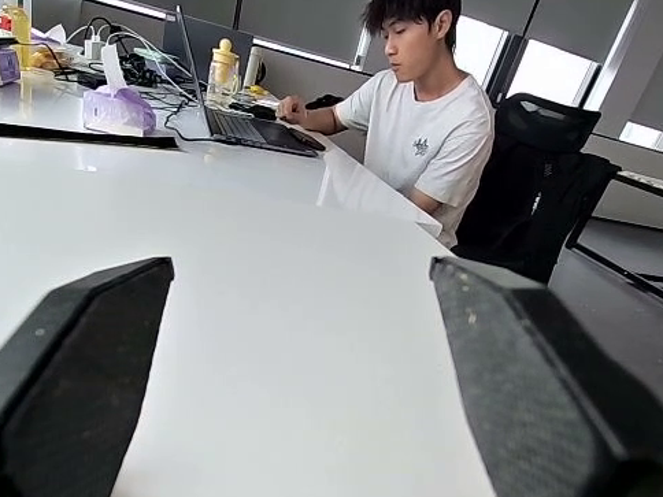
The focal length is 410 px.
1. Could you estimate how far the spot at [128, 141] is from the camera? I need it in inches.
25.3 in
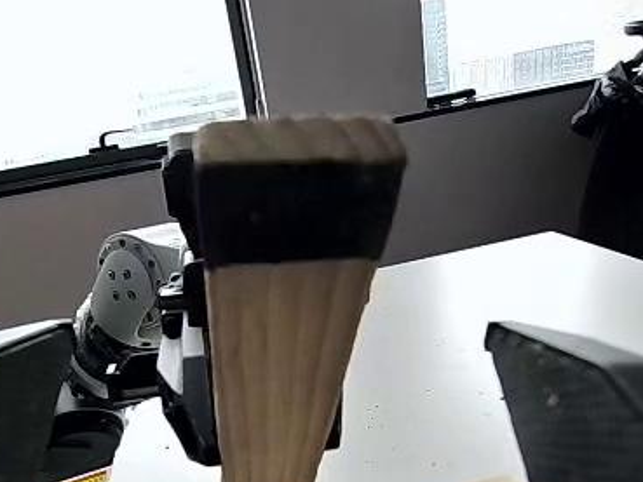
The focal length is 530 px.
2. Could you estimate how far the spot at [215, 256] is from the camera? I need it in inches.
3.7 in
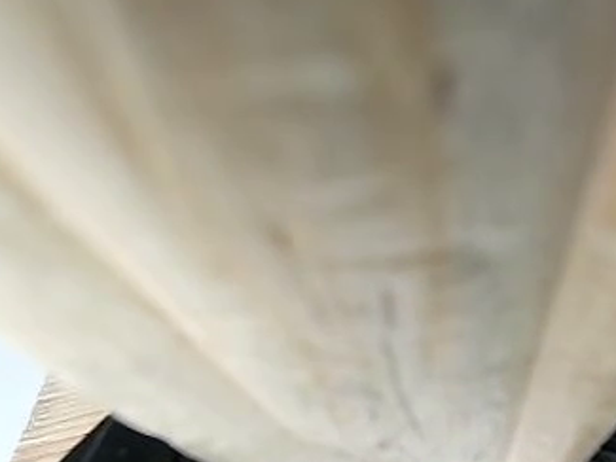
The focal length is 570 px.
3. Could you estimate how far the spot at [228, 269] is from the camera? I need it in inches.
2.1 in
